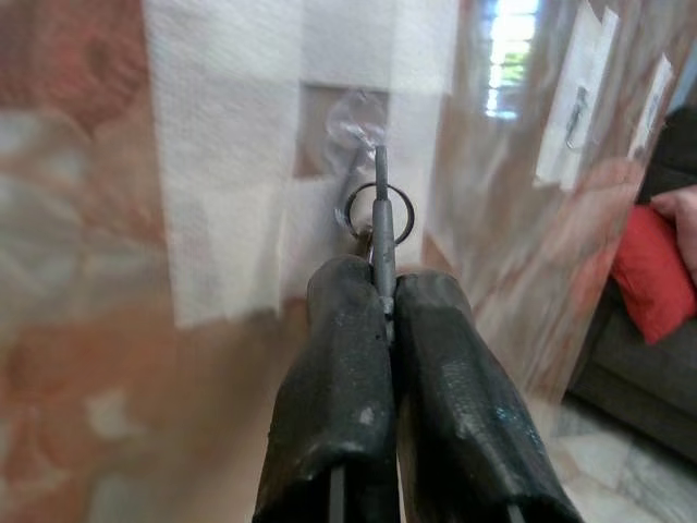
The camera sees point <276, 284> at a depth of 114 millimetres.
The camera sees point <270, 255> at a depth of 110 millimetres.
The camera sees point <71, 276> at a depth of 77 millimetres.
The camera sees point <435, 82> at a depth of 137 millimetres.
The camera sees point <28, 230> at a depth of 70 millimetres.
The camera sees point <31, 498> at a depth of 86 millimetres.
